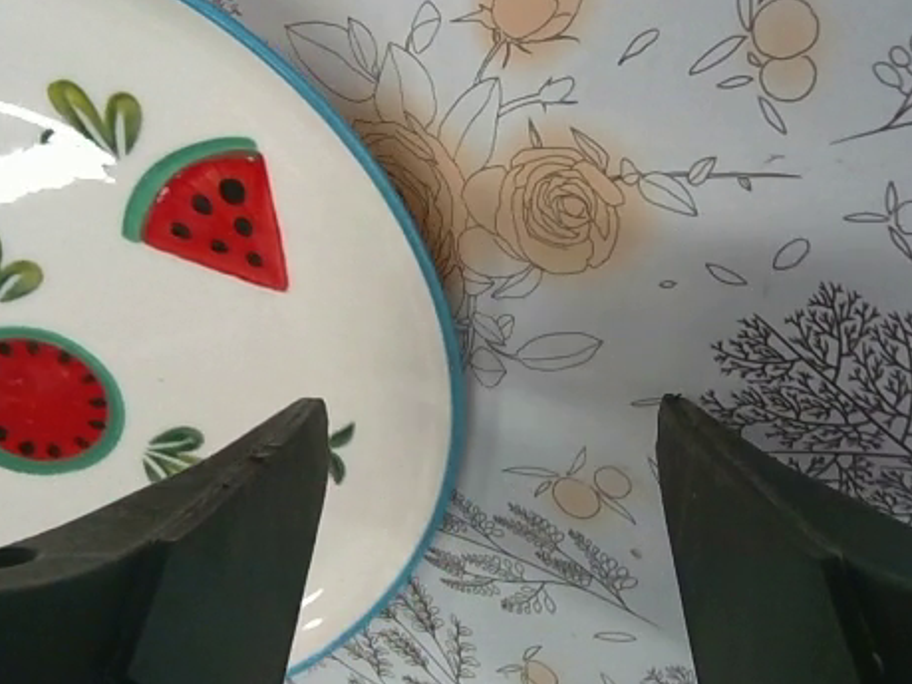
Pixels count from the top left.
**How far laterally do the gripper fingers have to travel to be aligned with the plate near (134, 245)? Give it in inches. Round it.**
3 inches to the left, more or less.

